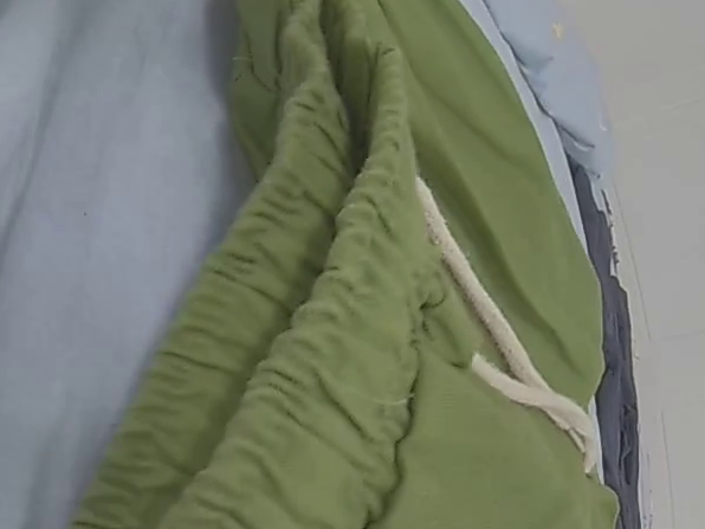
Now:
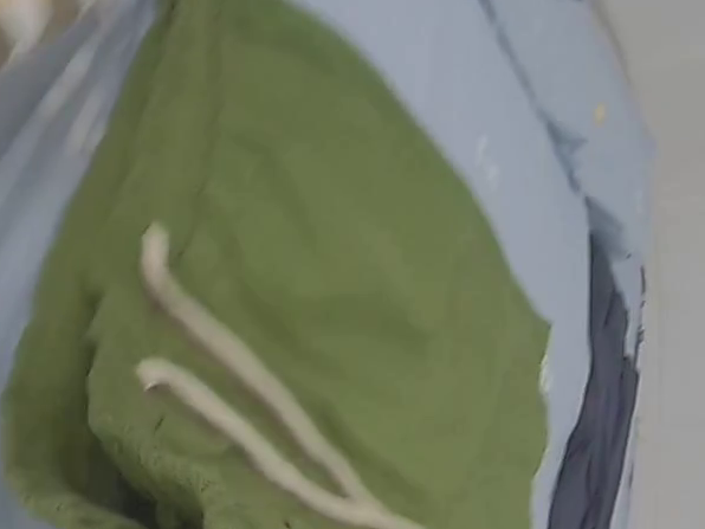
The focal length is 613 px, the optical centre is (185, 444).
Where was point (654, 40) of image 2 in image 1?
out of view
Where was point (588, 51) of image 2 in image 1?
out of view
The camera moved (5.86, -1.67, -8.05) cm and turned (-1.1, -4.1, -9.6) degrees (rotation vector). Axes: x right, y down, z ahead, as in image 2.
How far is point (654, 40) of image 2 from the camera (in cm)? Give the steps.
In image 1: out of view, so can't triangulate
Depth by eye: about 122.1 cm
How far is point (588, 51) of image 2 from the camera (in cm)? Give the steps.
In image 1: out of view, so can't triangulate
Depth by eye: about 62.2 cm
